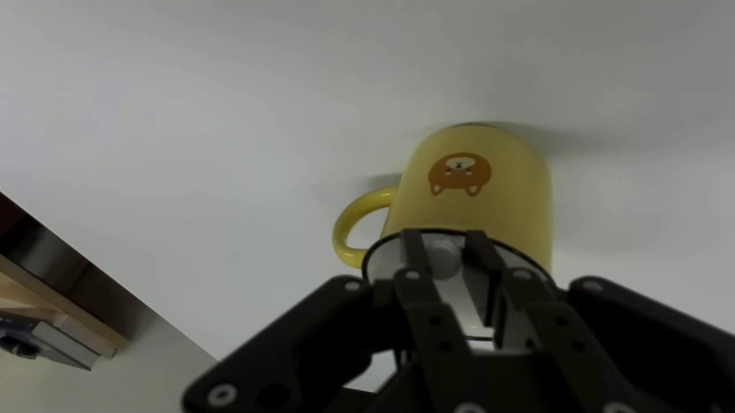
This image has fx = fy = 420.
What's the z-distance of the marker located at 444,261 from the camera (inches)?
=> 6.4 inches.
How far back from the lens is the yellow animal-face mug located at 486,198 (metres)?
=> 0.183 metres.
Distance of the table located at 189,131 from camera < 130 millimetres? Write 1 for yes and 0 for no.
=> 0
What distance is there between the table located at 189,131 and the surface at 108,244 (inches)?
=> 11.7 inches.
